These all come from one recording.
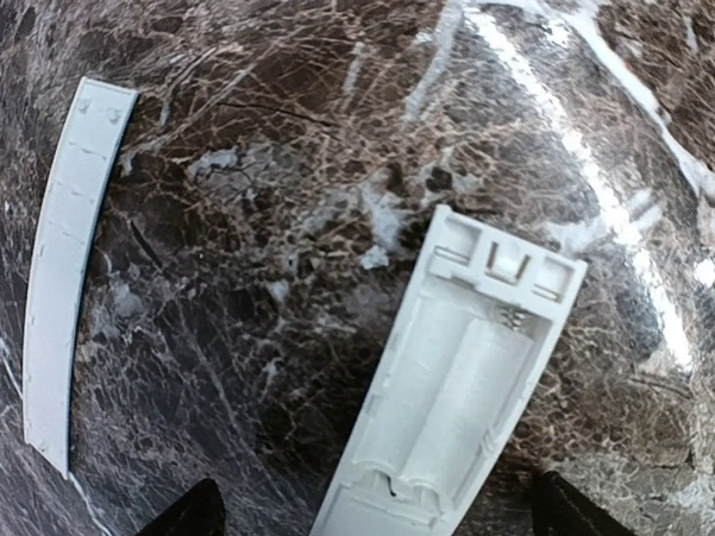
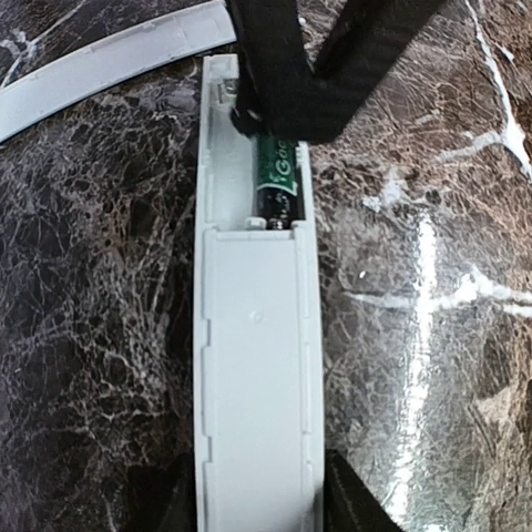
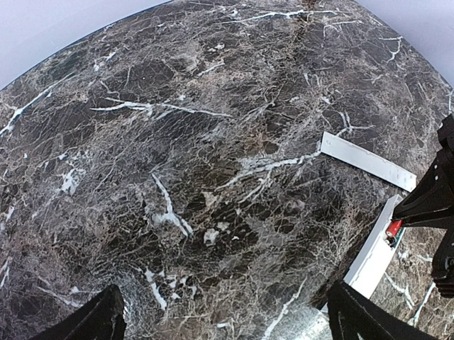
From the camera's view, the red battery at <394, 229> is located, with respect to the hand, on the right.
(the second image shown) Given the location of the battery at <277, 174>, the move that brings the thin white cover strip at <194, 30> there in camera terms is 2.9 centimetres to the right, 7.2 centimetres down and 3.8 centimetres back.
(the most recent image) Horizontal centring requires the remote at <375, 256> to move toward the left.
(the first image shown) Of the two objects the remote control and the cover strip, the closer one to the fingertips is the remote control.
